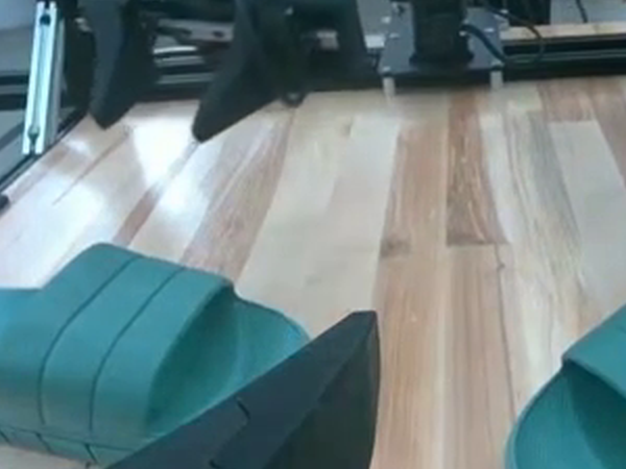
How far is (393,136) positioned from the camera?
59.1cm

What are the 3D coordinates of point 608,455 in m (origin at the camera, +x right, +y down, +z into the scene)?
(0.119, 0.091, 0.260)

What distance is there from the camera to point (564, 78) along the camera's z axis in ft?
2.127

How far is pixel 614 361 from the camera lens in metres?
0.261

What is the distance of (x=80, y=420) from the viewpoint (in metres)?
0.322

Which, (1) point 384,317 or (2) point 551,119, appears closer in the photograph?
(1) point 384,317

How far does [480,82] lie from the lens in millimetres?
665

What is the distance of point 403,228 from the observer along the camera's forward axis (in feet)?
1.532

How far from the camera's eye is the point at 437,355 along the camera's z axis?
1.177ft

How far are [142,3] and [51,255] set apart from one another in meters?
0.192

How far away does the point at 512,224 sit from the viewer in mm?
449

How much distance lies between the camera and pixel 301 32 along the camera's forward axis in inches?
15.39

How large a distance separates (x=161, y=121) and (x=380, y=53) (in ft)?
0.754

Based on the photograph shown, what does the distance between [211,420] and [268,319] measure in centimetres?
29.9

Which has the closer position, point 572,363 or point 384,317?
point 572,363

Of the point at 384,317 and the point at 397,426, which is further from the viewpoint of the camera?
the point at 384,317

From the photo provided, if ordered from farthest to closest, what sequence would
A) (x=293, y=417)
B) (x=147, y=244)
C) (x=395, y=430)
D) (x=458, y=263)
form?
(x=147, y=244)
(x=458, y=263)
(x=395, y=430)
(x=293, y=417)

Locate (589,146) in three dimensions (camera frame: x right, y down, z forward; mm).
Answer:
(224, -72, 522)

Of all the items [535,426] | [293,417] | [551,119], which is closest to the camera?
[293,417]

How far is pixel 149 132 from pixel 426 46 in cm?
27.7

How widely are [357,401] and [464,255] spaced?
351mm

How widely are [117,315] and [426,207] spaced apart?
0.232 m

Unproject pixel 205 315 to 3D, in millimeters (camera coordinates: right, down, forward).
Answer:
(-51, 40, 352)
